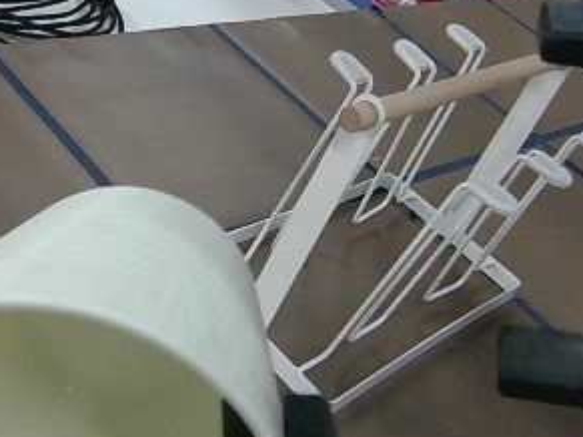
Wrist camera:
Which one is closer up, point (47, 191) or point (449, 137)? Return JSON.
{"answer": "point (47, 191)"}

Compared with point (17, 191), is point (143, 119) closer to the camera? Return JSON.
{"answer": false}

how far point (17, 191) from point (505, 269)
(in cm) Return JSON.
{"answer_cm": 36.5}

what is distance of point (505, 269) to the camera
(in cm) Return JSON.
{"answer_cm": 71.9}

Find the depth of point (473, 257). (in cm) Return JSON.
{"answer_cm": 71.5}

how far away is point (429, 393) from the camera in this shot
(in cm) Return JSON.
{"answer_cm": 59.2}

